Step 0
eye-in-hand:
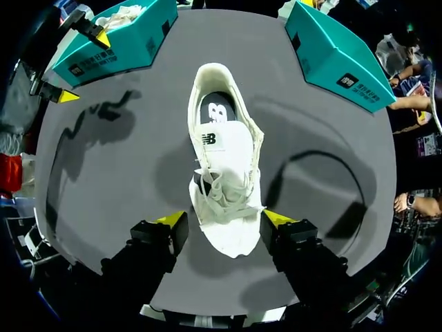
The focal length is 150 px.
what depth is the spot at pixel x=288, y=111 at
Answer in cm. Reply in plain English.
Around 28.4 cm.

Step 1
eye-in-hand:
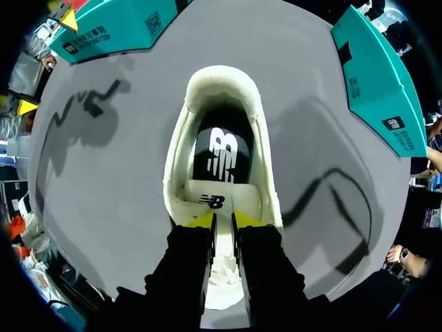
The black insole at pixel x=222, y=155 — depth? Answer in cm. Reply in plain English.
The black insole at pixel x=222, y=155 sits about 14.8 cm away.

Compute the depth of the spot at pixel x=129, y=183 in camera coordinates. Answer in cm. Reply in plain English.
About 18.2 cm.

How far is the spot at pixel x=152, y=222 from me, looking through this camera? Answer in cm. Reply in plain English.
Maybe 18.1 cm.

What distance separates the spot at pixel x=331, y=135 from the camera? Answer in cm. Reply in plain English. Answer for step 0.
It's about 28.6 cm away.

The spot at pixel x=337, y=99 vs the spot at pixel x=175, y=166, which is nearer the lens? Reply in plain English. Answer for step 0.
The spot at pixel x=175, y=166, I think.

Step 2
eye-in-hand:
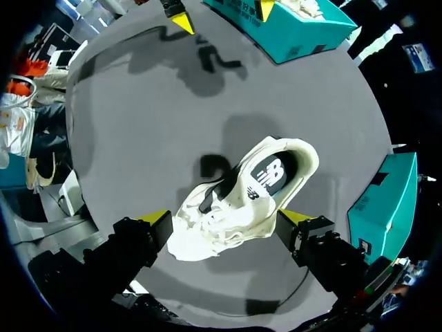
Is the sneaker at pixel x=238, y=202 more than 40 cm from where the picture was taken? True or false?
False.

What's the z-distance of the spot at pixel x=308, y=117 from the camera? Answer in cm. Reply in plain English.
26.4 cm, roughly.

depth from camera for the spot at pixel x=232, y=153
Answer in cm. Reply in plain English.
I'd say 26.4 cm.

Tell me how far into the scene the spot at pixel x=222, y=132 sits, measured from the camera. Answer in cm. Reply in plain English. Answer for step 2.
Maybe 26.5 cm.

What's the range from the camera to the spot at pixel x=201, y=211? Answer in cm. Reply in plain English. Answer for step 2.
20.3 cm or so.

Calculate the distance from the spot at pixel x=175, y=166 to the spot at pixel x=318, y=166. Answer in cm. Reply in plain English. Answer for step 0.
29.5 cm or so.

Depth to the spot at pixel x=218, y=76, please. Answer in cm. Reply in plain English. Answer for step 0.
Its depth is about 17.2 cm.

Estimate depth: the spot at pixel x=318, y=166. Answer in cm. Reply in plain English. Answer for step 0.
The spot at pixel x=318, y=166 sits about 27.2 cm away.

